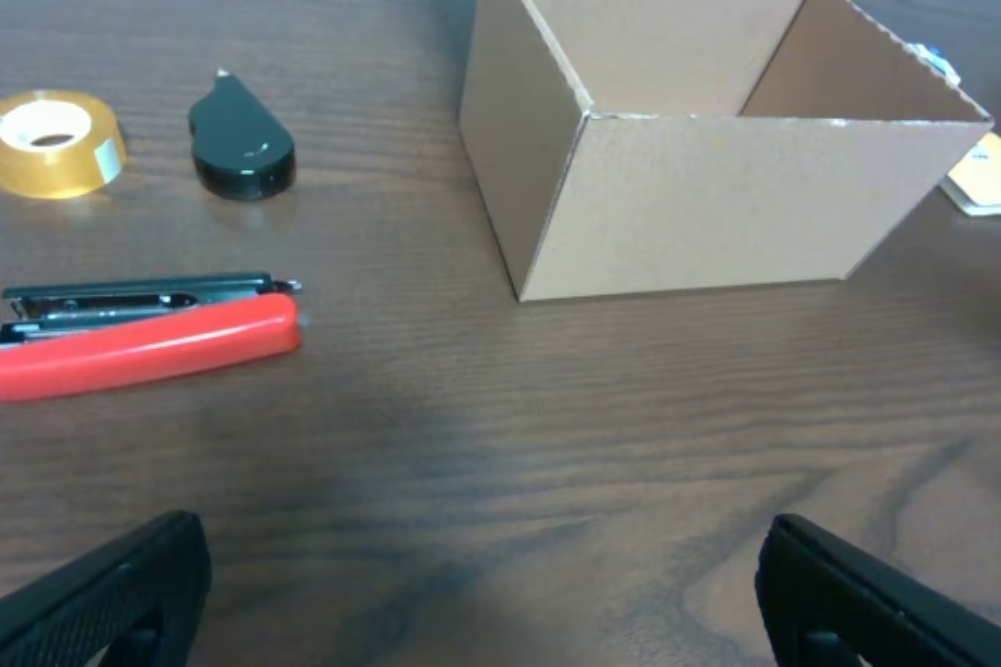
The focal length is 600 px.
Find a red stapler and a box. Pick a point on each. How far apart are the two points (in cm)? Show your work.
Red stapler: pixel (97, 336), depth ≈ 20.6 cm
Box: pixel (710, 139), depth ≈ 21.4 cm
Difference in the image plane ≈ 22.6 cm
Depth difference = 21.4 - 20.6 = 0.8 cm
Distance = √(difference in the image plane² + depth difference²) = √(22.6² + 0.8²) = 22.6 cm
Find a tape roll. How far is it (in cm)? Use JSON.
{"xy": [49, 141], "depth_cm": 26.9}
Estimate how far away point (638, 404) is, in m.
0.256
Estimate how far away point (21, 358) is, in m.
0.198
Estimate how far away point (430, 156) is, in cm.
32.9
